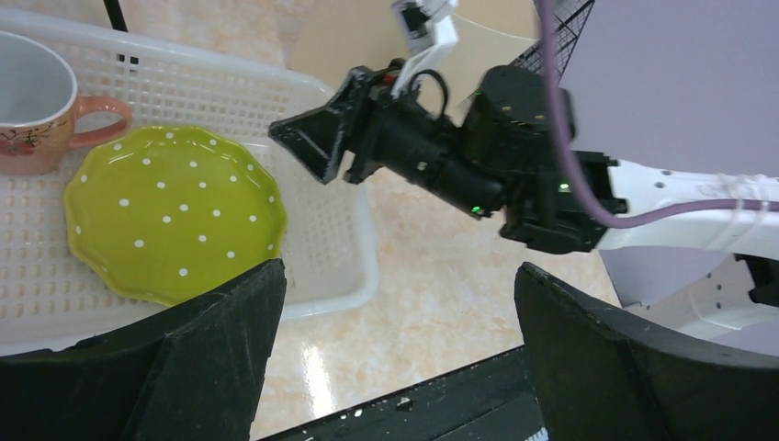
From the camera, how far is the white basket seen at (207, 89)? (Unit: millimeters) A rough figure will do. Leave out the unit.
403
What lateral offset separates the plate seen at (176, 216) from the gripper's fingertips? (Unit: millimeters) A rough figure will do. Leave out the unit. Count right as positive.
-220
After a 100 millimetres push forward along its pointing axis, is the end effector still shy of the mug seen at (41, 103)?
Yes
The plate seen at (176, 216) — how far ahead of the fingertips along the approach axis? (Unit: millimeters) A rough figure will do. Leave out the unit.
176
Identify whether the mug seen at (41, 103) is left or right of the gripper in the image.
left
